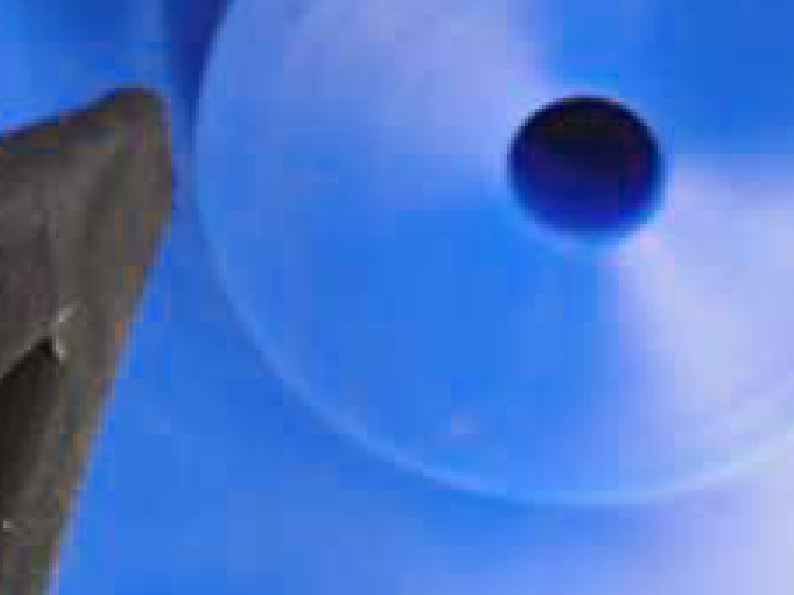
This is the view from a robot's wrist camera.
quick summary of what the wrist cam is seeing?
A blurry close-up of a shiny blue disc-like surface with a dark hole in it, and a dark grey-brown gripper finger or similar part at the left edge.
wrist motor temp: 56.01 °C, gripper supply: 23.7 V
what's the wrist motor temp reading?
The wrist motor temp is 56.01 °C.
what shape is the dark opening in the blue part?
It's round, very slightly oval from this angle.
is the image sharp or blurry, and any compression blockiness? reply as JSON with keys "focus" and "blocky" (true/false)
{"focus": "blurry", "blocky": true}
What's the item at (x=575, y=218)'s width? Measure in mm. Answer in JSON.
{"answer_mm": 12}
